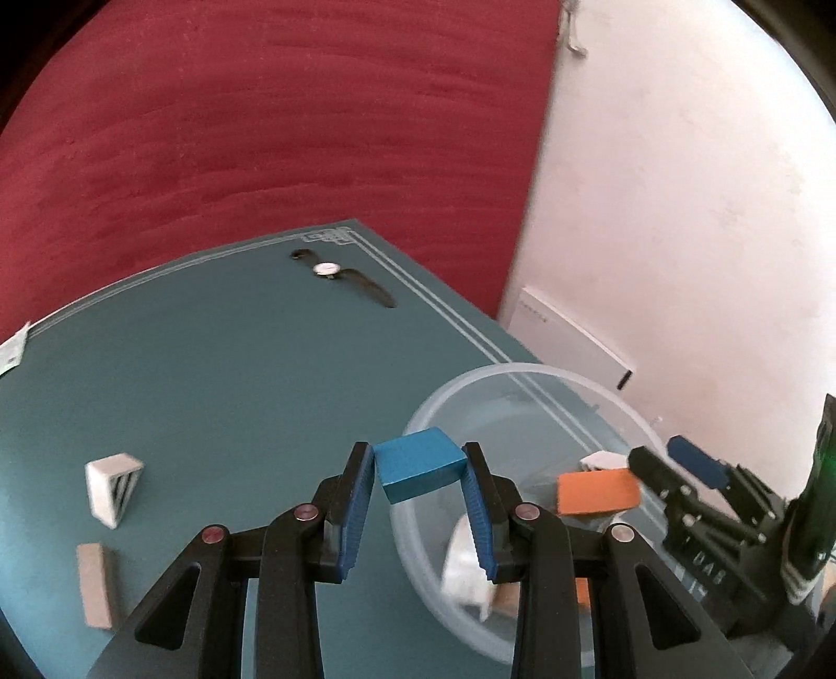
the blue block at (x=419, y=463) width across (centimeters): 3.1
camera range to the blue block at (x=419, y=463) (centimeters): 10.8
